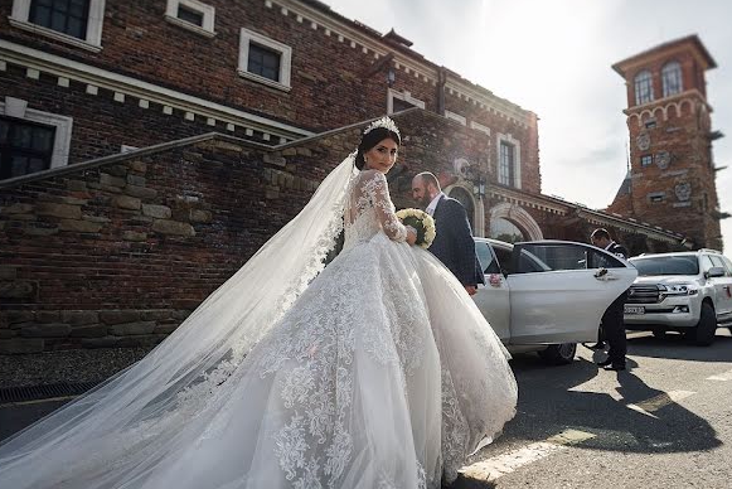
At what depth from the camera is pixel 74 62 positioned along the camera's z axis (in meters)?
9.92

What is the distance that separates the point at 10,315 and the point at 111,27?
25.6 feet

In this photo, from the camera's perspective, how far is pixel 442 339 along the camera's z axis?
9.03 feet

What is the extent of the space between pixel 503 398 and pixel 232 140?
6465 mm

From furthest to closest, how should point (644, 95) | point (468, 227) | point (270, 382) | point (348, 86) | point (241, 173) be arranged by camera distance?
point (644, 95), point (348, 86), point (241, 173), point (468, 227), point (270, 382)

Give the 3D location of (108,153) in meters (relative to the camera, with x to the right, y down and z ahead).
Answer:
(-5.52, -2.00, 10.21)

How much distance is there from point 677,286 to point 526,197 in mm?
8933

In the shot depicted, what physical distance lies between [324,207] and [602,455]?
258cm

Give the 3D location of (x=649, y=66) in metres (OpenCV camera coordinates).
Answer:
(20.63, -12.93, 30.08)

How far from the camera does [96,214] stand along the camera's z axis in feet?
21.8

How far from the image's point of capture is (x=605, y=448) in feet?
9.40

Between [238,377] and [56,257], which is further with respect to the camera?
[56,257]

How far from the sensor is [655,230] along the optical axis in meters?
23.5

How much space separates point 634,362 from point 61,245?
8.30m

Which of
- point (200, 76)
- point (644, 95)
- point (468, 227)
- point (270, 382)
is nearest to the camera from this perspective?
point (270, 382)

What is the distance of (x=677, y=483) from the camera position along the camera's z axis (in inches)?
89.3

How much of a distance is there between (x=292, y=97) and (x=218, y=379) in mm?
12080

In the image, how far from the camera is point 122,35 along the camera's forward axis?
1104 centimetres

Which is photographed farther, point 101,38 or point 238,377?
point 101,38

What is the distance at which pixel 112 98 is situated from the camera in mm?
10405

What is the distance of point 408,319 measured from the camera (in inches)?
97.7

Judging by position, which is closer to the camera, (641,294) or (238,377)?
(238,377)

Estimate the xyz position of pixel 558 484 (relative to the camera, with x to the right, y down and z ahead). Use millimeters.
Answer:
(1078, 1328, 2356)
